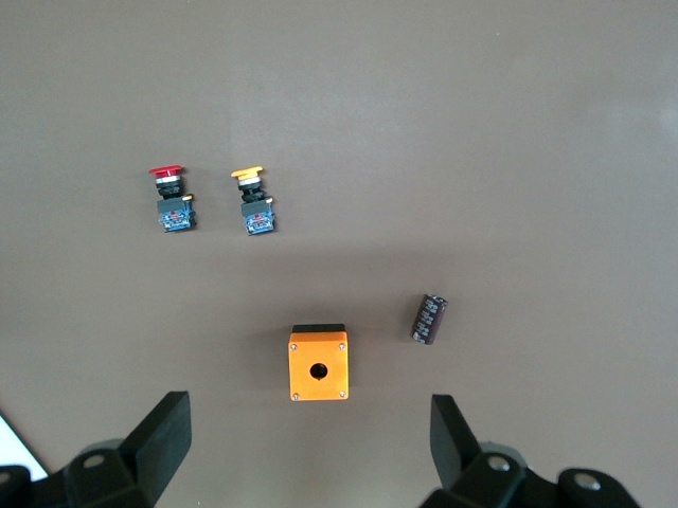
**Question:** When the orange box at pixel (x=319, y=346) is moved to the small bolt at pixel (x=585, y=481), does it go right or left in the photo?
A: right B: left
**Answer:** A

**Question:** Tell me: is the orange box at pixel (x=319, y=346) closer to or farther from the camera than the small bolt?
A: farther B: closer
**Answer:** A

